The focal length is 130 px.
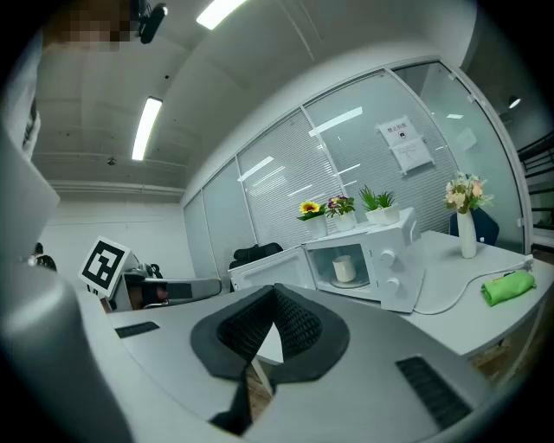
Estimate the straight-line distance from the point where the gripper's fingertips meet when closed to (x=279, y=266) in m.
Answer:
0.471

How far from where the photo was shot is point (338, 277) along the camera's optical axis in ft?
1.631

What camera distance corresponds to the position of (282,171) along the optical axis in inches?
53.76

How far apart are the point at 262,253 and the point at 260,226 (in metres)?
0.331

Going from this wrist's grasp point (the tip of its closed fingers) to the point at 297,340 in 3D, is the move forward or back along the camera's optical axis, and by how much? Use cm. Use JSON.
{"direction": "back", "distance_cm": 3.9}

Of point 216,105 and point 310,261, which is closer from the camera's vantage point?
point 310,261

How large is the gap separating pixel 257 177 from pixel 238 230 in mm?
746

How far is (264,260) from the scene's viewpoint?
0.529 metres

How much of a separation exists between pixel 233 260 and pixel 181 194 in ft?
7.425

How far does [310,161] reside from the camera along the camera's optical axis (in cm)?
119.1

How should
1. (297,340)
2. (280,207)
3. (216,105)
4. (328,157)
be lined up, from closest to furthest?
(297,340) < (328,157) < (280,207) < (216,105)

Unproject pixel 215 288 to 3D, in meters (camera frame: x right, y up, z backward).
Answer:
(-0.072, -0.082, -0.137)

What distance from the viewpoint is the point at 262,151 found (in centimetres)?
151.8

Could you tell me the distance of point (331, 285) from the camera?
1.652 ft

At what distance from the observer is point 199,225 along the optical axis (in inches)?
93.34

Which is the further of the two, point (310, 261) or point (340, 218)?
point (310, 261)

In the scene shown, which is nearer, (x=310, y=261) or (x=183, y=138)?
(x=310, y=261)

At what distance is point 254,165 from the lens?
158.7 cm

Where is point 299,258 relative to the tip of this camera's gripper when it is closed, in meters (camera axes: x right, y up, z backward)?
(0.114, -0.125, -0.474)

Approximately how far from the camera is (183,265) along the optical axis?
2488 millimetres

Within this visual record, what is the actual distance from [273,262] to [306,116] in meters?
1.487

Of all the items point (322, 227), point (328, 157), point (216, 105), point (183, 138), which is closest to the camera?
point (322, 227)

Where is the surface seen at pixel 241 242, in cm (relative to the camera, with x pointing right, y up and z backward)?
(-45.3, -31.0, -170.5)

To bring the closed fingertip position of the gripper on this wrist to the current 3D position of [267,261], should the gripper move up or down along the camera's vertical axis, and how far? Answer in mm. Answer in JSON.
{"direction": "down", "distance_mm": 123}

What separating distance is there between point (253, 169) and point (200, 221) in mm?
1564

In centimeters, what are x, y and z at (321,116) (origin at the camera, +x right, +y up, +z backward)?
(47.1, 106.3, -109.7)

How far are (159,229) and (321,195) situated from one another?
3266 millimetres
